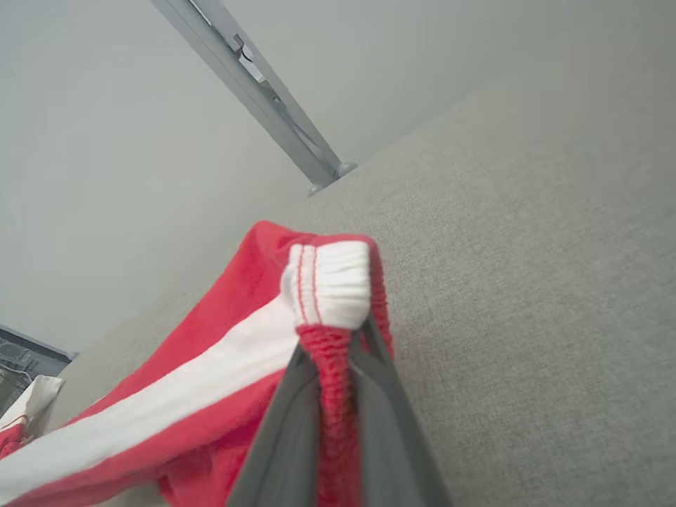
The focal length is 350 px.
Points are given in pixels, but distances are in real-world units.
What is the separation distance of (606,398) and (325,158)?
58.1cm

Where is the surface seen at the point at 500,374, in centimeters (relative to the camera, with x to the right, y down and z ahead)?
(7.2, 5.4, 14.9)

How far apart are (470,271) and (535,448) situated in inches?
3.67

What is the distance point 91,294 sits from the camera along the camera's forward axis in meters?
0.84

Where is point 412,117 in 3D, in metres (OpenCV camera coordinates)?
(0.123, -0.227, 0.597)

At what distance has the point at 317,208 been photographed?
0.35 m

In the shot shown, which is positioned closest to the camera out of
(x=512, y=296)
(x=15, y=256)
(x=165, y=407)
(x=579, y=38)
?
(x=165, y=407)

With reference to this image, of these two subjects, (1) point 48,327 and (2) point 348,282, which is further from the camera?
(1) point 48,327

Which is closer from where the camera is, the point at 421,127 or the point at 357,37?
the point at 421,127

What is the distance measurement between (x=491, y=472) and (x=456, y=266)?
107mm

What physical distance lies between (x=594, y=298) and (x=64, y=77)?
71.8 centimetres

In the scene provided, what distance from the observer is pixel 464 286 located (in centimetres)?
18.8

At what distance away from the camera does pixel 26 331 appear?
36.42 inches

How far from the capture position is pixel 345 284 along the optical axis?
0.08 m

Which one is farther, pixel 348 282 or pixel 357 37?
pixel 357 37

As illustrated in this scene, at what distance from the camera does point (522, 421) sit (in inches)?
5.22

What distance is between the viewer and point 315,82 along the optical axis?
22.07 inches

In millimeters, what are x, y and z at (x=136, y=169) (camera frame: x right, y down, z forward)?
(-366, -152, 636)

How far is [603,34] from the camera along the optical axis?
26.8 centimetres

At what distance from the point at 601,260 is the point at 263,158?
1.859ft

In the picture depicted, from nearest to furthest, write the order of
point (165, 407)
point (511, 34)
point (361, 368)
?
point (361, 368) → point (165, 407) → point (511, 34)

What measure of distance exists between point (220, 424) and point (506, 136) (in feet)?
0.83

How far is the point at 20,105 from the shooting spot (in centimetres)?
55.6
